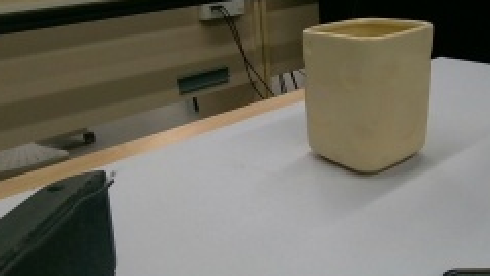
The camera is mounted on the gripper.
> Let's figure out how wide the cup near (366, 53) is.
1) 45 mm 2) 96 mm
2)
